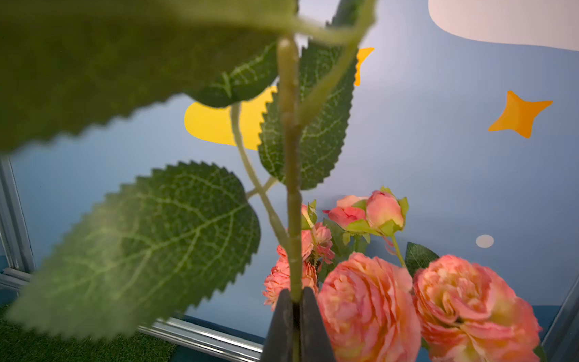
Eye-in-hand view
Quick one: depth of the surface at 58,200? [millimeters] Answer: 564 mm
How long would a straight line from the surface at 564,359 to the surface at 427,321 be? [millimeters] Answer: 476 mm
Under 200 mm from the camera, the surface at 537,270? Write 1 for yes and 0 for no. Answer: 0
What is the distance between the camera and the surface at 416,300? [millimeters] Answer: 165 mm
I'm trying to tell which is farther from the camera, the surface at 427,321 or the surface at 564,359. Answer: the surface at 564,359
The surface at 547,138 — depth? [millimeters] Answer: 327 mm
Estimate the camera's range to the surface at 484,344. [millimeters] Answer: 139 mm
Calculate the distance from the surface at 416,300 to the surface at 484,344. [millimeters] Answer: 39 mm
